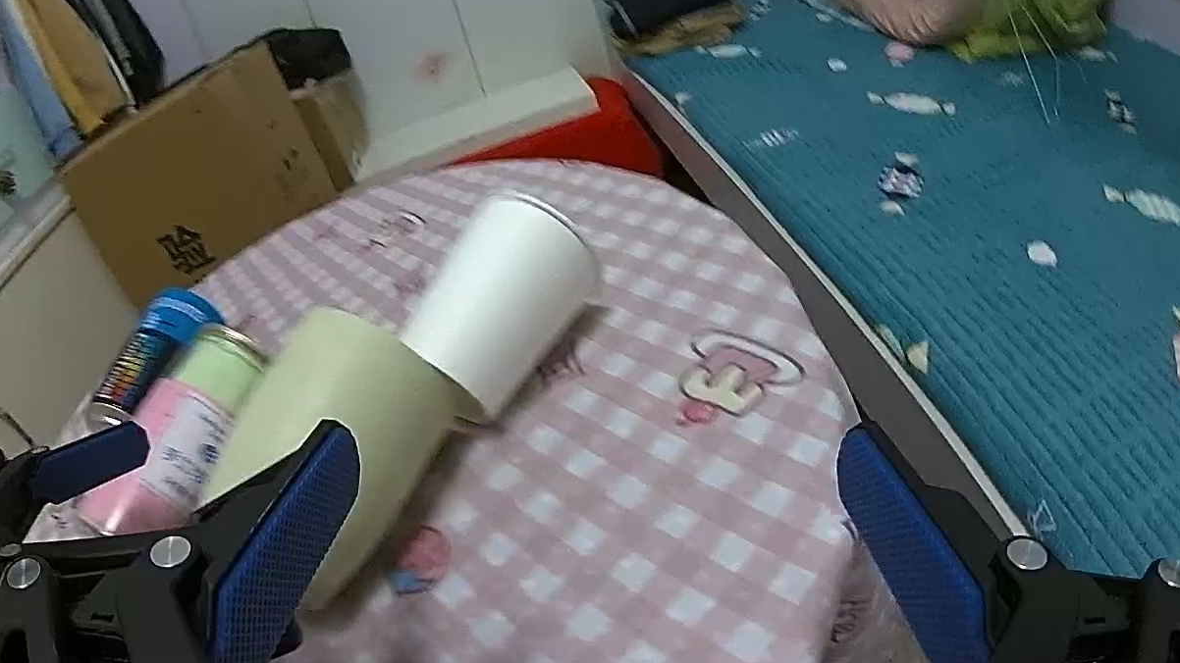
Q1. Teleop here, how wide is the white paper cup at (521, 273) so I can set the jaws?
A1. 6.1 cm

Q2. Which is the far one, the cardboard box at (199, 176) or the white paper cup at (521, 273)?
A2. the cardboard box

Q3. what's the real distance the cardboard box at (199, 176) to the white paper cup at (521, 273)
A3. 97.6 cm

